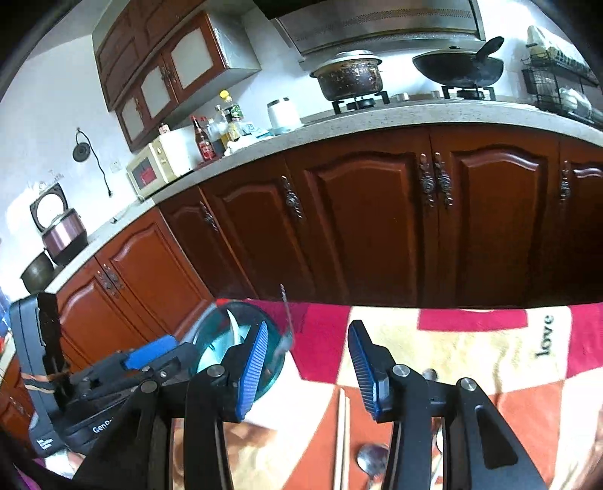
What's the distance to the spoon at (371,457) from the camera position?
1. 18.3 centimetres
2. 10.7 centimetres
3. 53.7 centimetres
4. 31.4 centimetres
1
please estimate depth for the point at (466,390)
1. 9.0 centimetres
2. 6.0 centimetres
2
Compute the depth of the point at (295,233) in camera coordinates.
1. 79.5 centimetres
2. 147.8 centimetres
1
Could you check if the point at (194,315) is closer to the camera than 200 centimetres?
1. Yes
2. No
1
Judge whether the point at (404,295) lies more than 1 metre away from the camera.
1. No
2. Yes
1
